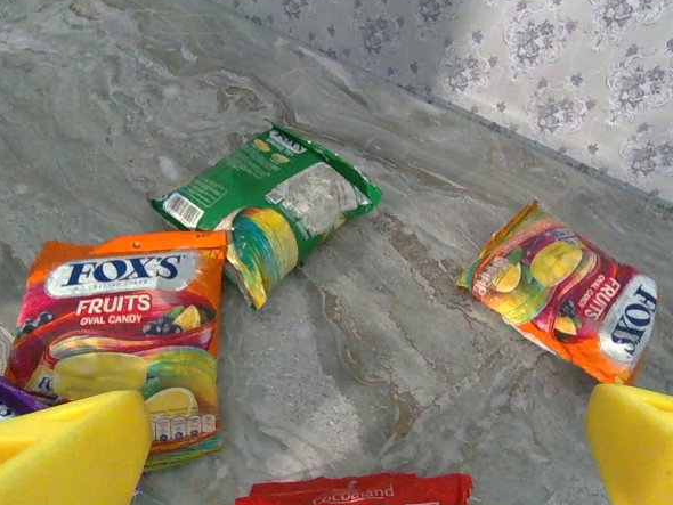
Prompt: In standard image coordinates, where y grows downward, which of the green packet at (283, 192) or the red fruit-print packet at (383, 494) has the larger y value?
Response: the red fruit-print packet

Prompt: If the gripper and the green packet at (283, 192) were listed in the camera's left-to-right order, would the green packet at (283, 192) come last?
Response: no

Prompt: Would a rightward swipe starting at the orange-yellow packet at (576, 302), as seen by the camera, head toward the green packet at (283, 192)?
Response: no

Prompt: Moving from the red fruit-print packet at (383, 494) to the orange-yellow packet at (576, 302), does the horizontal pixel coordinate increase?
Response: yes

